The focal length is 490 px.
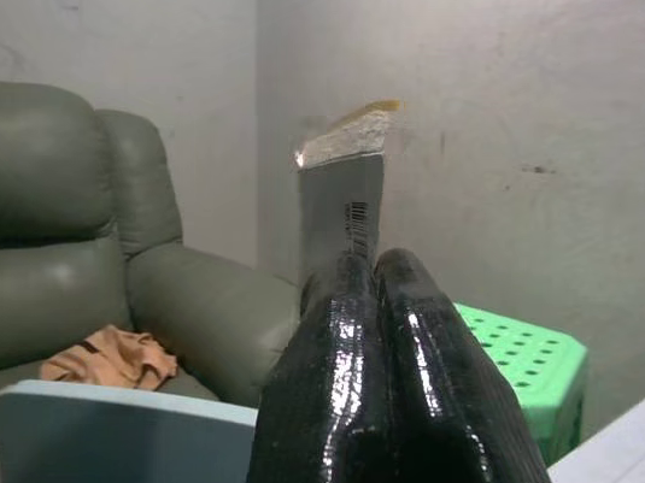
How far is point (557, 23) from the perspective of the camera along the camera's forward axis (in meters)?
0.838

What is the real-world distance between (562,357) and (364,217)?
0.747m

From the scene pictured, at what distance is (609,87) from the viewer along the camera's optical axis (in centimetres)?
80.1

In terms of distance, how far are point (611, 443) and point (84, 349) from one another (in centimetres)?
92.0

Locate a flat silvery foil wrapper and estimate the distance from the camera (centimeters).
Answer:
[344,192], 11.3 centimeters

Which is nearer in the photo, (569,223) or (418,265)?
(418,265)

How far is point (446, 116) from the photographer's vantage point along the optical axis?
1.022m

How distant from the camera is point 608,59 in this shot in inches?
31.32

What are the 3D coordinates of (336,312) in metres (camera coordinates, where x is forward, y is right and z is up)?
(0.071, 0.002, -0.010)

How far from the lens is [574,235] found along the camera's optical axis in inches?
33.80

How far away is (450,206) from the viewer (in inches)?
41.04

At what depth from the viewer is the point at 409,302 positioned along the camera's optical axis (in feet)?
0.241

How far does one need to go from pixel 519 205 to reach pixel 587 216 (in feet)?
0.399

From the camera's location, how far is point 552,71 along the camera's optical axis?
85.3 centimetres

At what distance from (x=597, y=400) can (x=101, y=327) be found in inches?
39.41

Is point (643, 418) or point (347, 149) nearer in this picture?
point (347, 149)

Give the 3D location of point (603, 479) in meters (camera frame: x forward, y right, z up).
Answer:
(0.270, 0.157, -0.133)

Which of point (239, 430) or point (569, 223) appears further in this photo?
point (569, 223)
